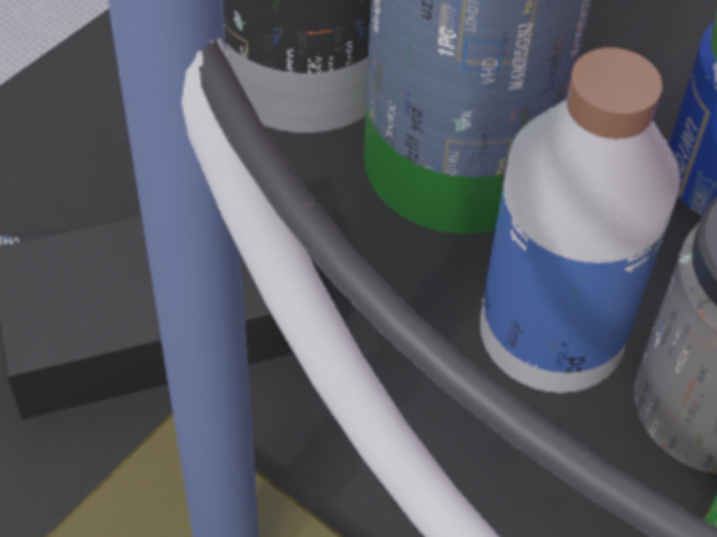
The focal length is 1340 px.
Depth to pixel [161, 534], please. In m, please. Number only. 0.492
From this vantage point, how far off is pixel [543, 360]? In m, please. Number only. 0.530
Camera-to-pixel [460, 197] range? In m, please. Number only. 0.572
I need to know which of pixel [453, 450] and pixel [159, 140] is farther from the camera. pixel [453, 450]
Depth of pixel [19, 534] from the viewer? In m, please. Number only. 0.507
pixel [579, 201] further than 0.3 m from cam Yes
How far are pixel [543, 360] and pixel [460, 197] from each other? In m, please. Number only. 0.084
